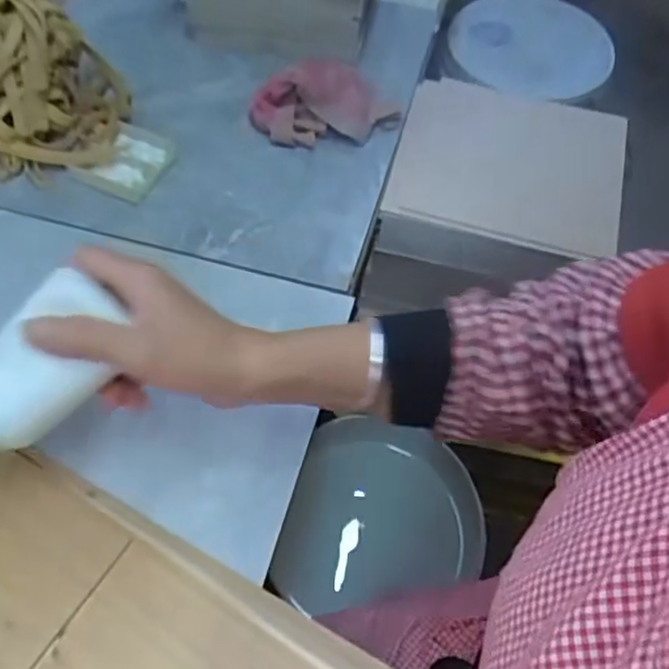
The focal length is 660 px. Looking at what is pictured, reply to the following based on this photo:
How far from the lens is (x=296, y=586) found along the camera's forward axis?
1136 mm

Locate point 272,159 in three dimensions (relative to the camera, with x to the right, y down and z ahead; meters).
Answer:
(-0.058, -0.162, 0.606)

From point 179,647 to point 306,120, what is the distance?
1.455 feet

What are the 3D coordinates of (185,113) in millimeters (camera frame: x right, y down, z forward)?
(-144, -214, 630)

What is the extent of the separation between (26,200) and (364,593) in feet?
2.76

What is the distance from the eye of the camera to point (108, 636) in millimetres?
381

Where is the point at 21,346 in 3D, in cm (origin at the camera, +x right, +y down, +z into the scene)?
(-16.4, 0.6, 34.6)

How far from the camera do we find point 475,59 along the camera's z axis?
118.9cm

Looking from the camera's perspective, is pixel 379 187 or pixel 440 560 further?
pixel 440 560

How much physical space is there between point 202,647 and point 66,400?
0.519 feet

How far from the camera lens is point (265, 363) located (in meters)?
0.38

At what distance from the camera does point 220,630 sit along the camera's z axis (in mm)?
383

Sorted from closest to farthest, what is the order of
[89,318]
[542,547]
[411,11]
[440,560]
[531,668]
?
[531,668]
[542,547]
[89,318]
[411,11]
[440,560]

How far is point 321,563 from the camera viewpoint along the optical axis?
112.6cm

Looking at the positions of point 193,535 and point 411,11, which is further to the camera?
point 411,11

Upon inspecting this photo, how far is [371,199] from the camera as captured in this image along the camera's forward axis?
0.59 meters

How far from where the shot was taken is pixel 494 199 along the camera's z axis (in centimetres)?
72.9

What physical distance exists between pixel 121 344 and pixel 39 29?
14.79 inches

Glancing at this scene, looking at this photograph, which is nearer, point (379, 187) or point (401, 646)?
point (401, 646)

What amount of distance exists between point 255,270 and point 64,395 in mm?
212

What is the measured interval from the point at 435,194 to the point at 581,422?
0.40 meters

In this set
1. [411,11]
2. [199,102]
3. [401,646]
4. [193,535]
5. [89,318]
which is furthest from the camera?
[411,11]

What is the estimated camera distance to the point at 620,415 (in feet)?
1.15
